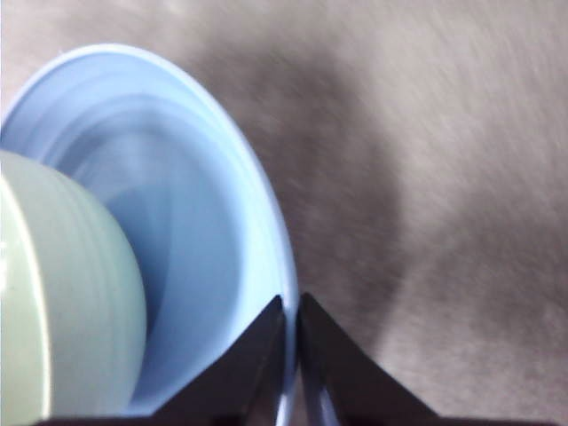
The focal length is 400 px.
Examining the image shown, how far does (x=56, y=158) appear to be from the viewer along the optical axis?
18.6cm

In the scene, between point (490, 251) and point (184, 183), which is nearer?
point (490, 251)

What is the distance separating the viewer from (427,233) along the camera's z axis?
139 mm

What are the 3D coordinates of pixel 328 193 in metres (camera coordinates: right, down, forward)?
(0.015, -0.007, 0.160)

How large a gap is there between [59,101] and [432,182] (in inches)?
6.08

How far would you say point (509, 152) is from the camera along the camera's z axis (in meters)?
0.129

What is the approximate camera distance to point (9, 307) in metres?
0.134

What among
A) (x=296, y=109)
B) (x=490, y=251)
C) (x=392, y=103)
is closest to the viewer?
(x=490, y=251)

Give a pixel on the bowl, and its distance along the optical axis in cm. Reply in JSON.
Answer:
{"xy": [62, 303], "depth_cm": 10.8}

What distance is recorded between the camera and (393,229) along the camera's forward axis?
0.145 m

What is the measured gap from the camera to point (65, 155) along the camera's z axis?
0.185m

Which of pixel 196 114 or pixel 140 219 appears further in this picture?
pixel 140 219

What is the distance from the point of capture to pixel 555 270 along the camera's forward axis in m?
0.119

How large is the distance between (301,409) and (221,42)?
174mm

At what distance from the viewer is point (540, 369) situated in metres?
0.117

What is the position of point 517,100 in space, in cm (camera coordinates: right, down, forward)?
(7.3, -3.6, 13.0)

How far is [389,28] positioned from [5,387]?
18.6 centimetres

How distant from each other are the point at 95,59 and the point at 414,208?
0.428 feet
